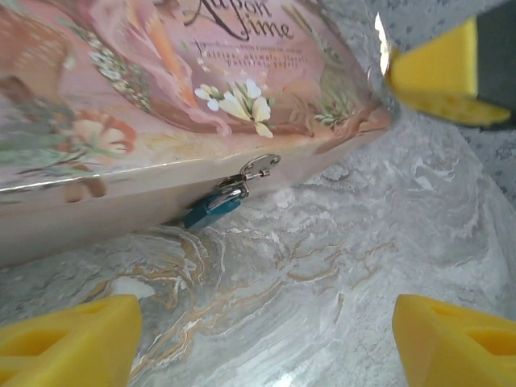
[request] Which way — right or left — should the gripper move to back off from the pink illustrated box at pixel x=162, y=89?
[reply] Right
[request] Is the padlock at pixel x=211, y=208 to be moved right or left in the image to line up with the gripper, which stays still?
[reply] Right
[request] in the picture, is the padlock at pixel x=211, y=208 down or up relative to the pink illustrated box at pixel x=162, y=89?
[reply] Down
